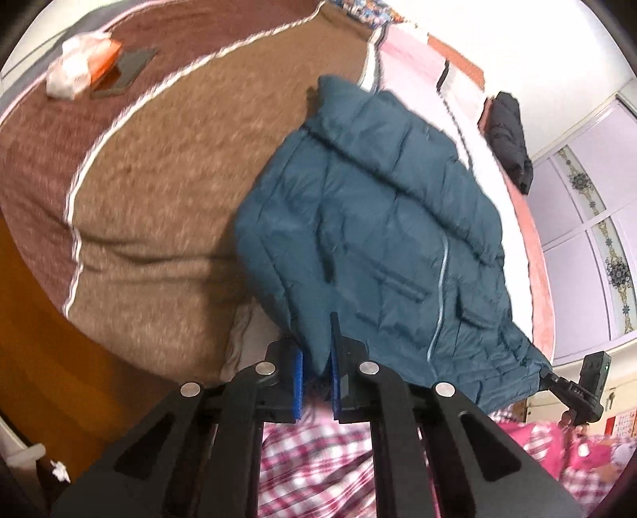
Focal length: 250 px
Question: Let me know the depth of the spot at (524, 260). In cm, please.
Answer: 58.4 centimeters

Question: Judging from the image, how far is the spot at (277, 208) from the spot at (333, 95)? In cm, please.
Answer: 21.7 centimeters

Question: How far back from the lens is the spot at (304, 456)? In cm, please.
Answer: 13.3 centimeters

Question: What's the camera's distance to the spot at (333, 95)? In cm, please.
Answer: 30.6 centimeters

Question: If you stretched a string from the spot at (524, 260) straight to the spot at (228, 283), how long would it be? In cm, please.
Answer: 83.4 centimeters

